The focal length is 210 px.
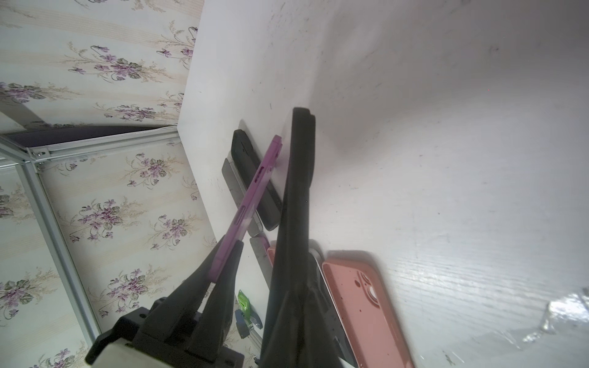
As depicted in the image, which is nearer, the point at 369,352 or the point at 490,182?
the point at 490,182

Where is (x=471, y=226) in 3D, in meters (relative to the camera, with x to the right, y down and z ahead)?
(0.104, 0.024, 0.123)

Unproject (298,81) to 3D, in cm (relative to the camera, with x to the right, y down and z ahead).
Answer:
(0.2, -9.2, 20.1)

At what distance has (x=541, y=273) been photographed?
0.105 m

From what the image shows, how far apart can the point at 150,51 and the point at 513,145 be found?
564mm

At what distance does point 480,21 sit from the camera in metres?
0.097

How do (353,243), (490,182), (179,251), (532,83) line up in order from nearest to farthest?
(532,83)
(490,182)
(353,243)
(179,251)

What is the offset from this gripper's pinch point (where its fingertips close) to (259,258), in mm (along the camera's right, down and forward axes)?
(-73, 89, 315)

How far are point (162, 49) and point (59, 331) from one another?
76.3cm

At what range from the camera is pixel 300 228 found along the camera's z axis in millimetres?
97

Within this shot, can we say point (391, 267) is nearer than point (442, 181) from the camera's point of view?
No

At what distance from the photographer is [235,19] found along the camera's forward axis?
25.8cm

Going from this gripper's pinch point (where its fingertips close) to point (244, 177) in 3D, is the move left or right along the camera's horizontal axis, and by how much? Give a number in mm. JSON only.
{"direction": "left", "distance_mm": 91}

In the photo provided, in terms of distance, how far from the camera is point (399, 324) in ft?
0.618

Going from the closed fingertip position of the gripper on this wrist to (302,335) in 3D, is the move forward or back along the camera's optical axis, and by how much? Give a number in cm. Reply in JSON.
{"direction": "back", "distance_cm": 2.4}

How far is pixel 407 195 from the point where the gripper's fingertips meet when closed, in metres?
0.104

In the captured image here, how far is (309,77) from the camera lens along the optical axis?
188mm

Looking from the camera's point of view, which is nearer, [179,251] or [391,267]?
[391,267]

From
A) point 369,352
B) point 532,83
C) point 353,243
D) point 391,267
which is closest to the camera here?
point 532,83

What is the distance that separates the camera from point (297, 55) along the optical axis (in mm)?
193

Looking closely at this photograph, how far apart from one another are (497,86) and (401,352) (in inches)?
8.09

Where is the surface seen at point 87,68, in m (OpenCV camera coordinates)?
(-0.434, -0.221, 0.427)

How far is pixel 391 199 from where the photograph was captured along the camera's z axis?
0.520 feet

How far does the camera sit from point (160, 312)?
16.0 cm

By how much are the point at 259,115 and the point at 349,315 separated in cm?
25.8

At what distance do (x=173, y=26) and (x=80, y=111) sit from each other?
1.372 ft

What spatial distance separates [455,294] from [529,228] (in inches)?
2.48
